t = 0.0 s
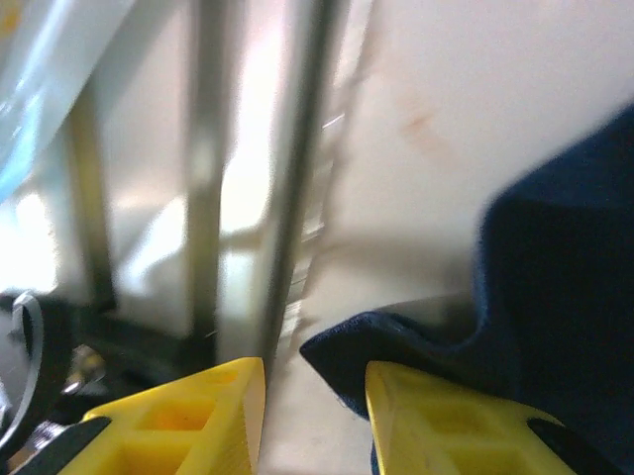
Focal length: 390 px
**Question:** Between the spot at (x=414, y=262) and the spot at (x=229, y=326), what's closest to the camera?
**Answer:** The spot at (x=414, y=262).

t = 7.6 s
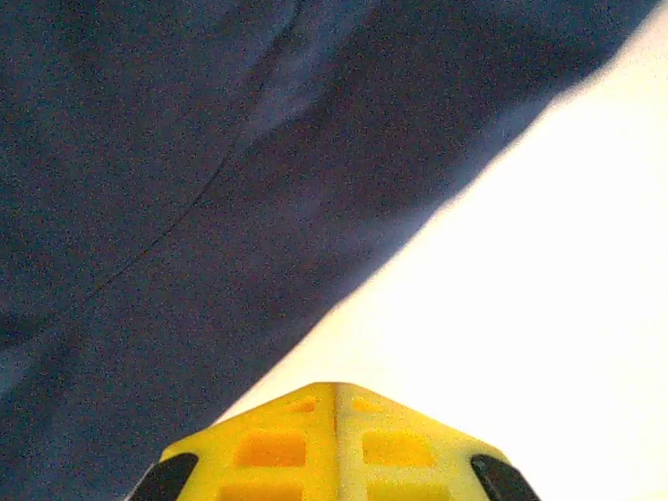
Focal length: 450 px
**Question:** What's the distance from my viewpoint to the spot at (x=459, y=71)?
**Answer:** 13.9 cm.

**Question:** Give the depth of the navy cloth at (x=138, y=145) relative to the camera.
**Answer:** 16.9 cm.

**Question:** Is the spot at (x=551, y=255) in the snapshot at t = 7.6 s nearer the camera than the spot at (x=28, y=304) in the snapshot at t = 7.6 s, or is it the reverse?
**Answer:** The spot at (x=551, y=255) in the snapshot at t = 7.6 s.

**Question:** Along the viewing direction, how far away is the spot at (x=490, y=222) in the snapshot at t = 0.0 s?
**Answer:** 6.7 cm.

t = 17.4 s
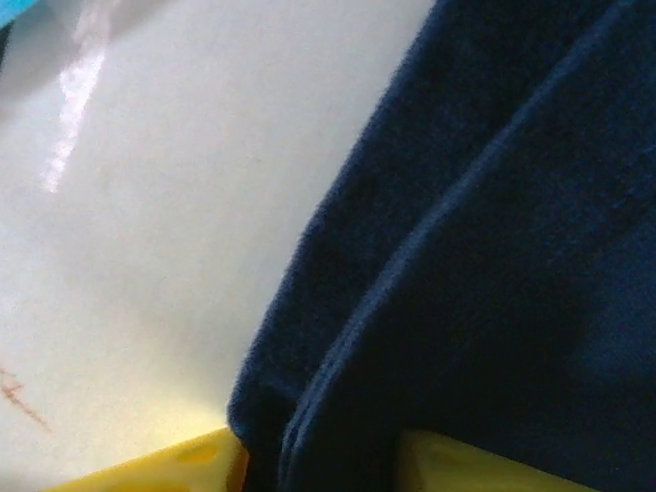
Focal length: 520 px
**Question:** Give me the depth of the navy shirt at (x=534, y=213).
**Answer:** 7.0 cm.

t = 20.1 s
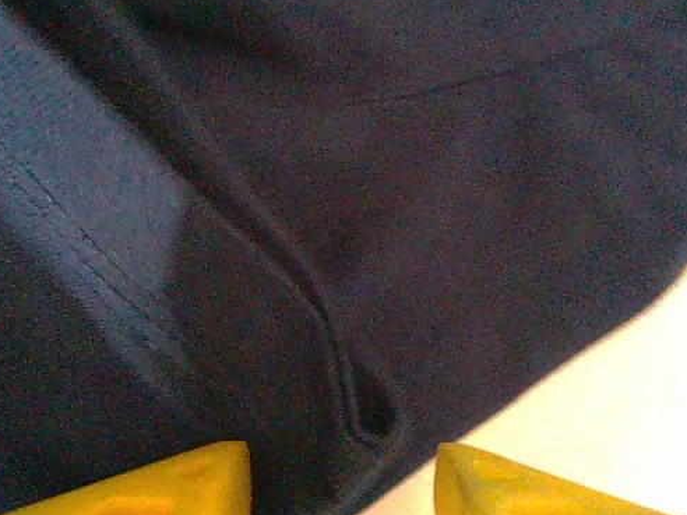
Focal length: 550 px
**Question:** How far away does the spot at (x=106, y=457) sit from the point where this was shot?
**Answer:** 8.5 cm.

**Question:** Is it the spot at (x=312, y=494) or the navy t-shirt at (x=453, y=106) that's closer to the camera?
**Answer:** The spot at (x=312, y=494).

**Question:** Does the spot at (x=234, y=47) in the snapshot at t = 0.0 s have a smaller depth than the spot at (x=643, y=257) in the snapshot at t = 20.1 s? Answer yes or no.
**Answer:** Yes.

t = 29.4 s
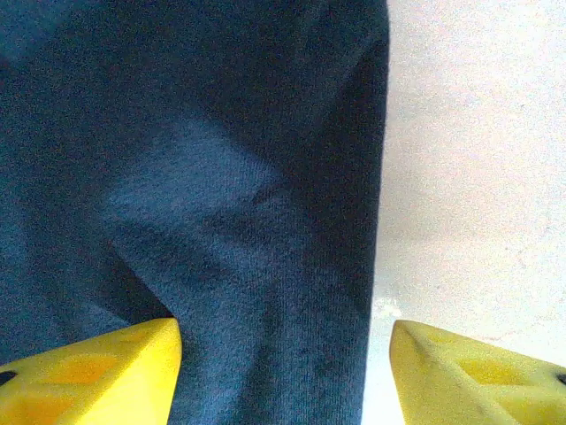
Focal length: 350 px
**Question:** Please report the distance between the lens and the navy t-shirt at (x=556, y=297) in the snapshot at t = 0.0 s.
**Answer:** 6.7 cm.

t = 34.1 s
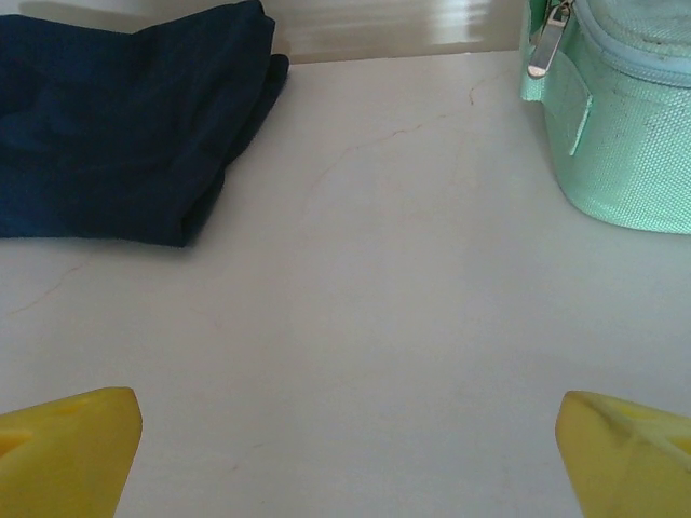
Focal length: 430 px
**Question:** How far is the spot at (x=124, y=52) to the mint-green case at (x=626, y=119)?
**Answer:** 38.4 cm.

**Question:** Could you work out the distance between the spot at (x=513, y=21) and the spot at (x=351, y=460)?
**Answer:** 38.2 cm.

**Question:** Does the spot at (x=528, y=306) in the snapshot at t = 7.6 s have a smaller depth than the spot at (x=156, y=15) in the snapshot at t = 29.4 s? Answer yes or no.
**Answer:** No.

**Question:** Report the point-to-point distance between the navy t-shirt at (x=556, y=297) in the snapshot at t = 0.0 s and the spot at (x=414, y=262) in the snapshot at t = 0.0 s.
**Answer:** 2.5 cm.

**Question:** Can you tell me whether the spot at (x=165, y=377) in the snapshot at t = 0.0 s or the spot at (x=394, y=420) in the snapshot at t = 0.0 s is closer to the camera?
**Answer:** The spot at (x=394, y=420) in the snapshot at t = 0.0 s.

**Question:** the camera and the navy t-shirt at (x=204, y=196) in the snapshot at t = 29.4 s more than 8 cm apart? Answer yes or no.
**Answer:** Yes.

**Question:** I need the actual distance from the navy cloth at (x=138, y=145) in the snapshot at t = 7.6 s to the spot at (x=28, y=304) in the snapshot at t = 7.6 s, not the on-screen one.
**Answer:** 8.6 cm.

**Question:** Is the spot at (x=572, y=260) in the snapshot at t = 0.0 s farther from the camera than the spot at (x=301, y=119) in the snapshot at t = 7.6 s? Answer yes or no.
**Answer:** No.

